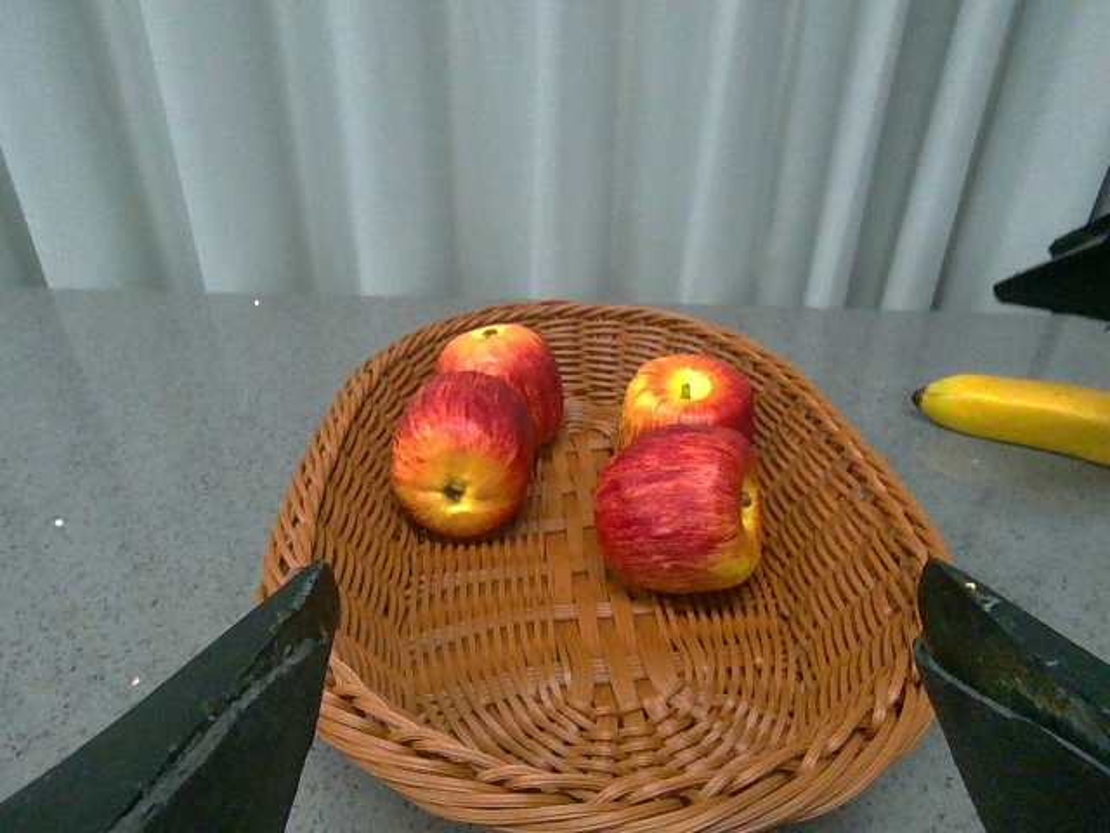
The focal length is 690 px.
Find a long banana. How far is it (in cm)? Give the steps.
Pixel: (1058, 417)
Edges: (1008, 441), (1022, 378)
Apparent size = sqrt((1022 - 1008)**2 + (441 - 378)**2) = 65 px
True size ~ 4.0 cm
Depth = focal length * true size / apparent size = 690 * 4.0 / 65 = 42.5 cm
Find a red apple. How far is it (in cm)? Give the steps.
Pixel: (514, 354)
Edges: (462, 334), (562, 406)
Apparent size = sqrt((562 - 462)**2 + (406 - 334)**2) = 123 px
True size ~ 6.6 cm
Depth = focal length * true size / apparent size = 690 * 6.6 / 123 = 37.0 cm
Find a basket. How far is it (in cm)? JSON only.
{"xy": [522, 693], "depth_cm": 24.8}
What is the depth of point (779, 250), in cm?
64.9
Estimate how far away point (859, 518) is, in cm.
27.2
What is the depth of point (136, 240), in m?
0.668
